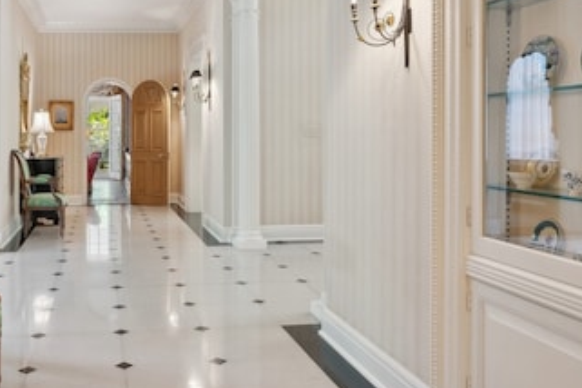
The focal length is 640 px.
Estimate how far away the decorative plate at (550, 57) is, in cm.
237.1
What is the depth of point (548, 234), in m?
2.33
